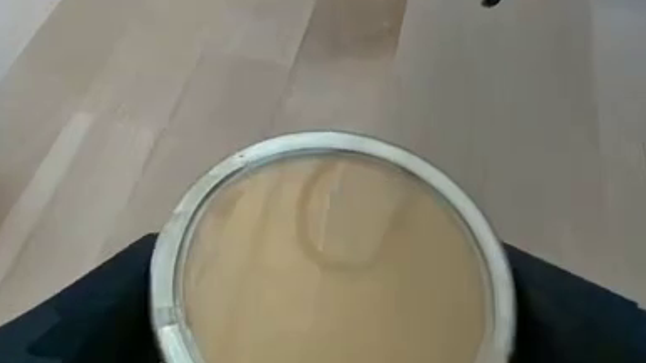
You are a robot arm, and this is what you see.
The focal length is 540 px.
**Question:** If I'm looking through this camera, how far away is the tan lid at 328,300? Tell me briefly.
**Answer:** Approximately 8.6 cm.

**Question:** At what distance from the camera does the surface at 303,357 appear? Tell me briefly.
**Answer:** Roughly 8.1 cm from the viewpoint.

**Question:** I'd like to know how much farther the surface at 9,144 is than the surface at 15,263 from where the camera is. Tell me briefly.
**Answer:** 3.1 cm.

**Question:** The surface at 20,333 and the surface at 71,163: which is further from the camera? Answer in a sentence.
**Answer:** That would be the surface at 71,163.

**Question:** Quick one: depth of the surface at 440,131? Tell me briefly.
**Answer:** 24.9 cm from the camera.

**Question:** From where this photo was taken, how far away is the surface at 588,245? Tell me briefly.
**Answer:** 22.3 cm, roughly.

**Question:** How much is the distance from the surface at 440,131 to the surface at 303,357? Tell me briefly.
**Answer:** Straight line: 18.3 cm.

